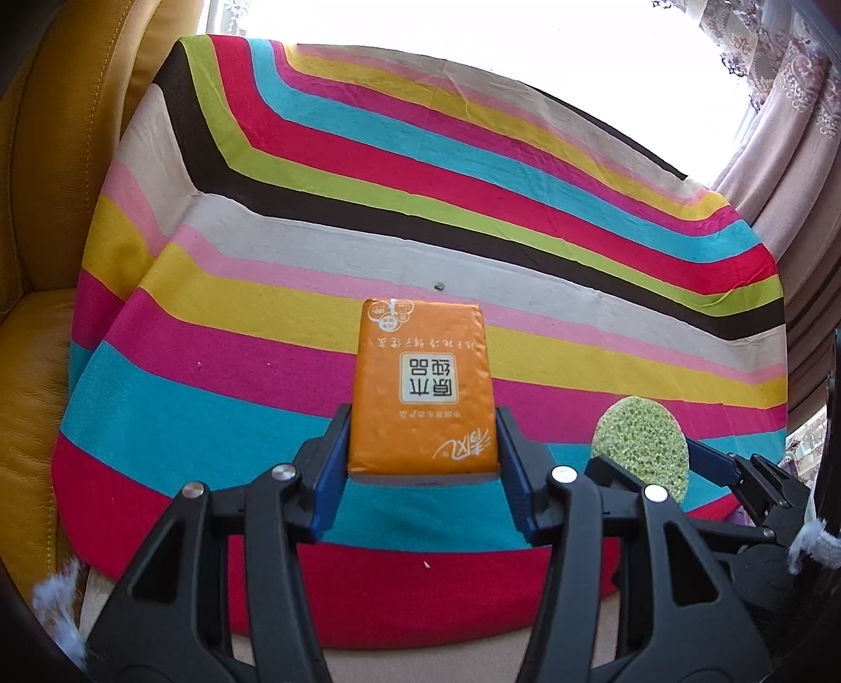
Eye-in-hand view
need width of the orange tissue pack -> Best guess: 0.048 m.
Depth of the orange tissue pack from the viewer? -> 0.104 m or so.
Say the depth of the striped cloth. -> 0.273 m from the camera.
